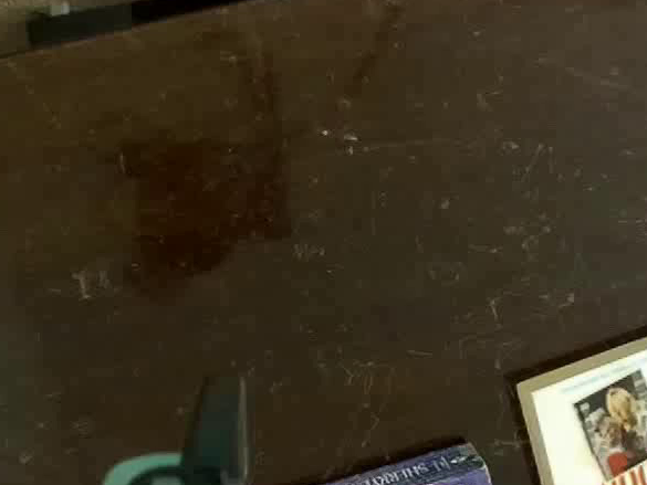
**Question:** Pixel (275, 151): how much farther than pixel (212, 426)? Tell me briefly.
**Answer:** Pixel (275, 151) is farther by 310 millimetres.

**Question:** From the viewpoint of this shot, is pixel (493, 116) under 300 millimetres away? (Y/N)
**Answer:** N

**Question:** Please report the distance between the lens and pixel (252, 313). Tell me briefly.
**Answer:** Somewhere near 449 millimetres.

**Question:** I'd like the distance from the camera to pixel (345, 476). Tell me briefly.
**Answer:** Roughly 467 millimetres.

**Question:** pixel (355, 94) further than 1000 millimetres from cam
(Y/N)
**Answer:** N

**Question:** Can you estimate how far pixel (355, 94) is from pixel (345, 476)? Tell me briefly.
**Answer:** They're about 219 millimetres apart.

